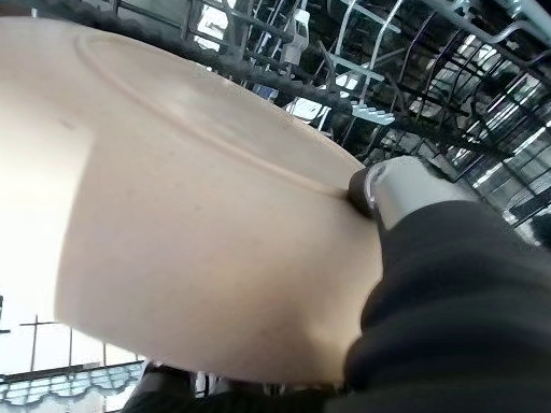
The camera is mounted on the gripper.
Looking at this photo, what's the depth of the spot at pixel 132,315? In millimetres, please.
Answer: 76
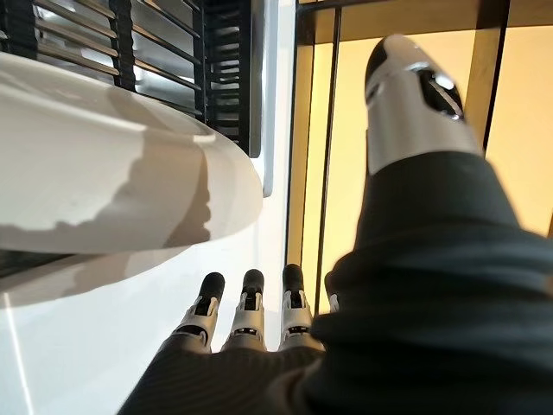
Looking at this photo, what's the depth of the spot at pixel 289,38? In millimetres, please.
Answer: 379
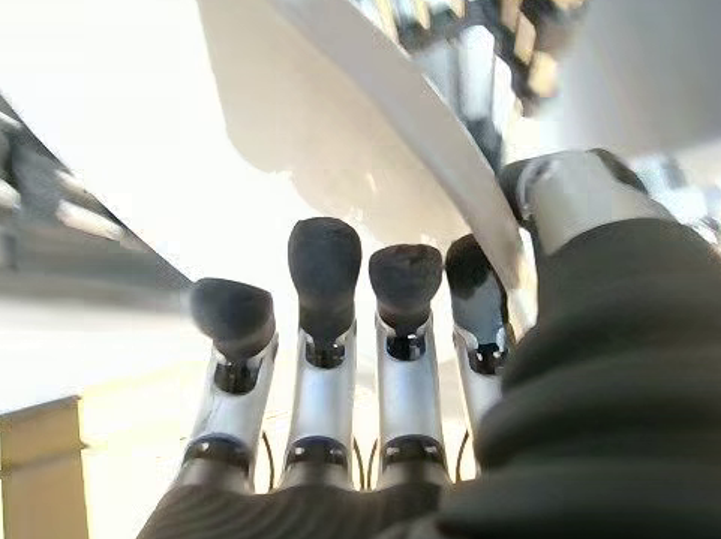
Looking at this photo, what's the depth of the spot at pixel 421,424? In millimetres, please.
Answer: 106
